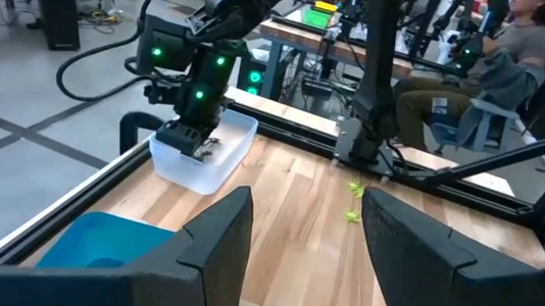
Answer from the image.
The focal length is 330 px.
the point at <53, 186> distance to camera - 1.63 metres
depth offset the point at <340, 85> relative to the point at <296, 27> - 1.04 metres
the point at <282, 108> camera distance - 0.85 metres
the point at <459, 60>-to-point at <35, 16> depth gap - 1.69 metres
